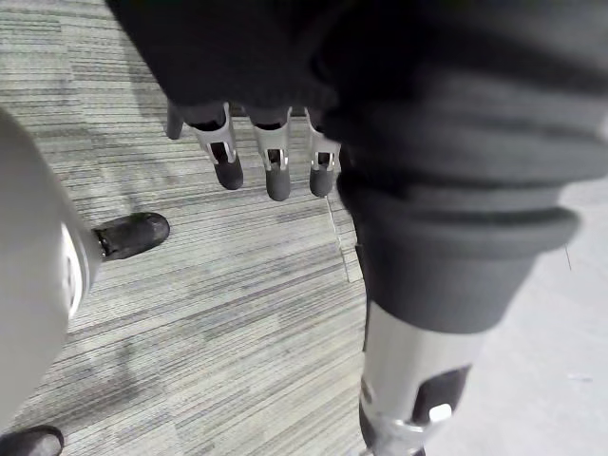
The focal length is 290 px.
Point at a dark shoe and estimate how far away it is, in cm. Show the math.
Location: (127, 237)
Endpoints: (127, 215), (140, 253)
Size in pixels = sqrt((140 - 127)^2 + (253 - 215)^2) = 40 px
True size ≈ 7.3 cm
Depth = focal length * true size / size in pixels = 290 * 7.3 / 40 = 52.9 cm
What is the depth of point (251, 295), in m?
0.645
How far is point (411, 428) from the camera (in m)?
0.070
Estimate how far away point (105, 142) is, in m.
0.511
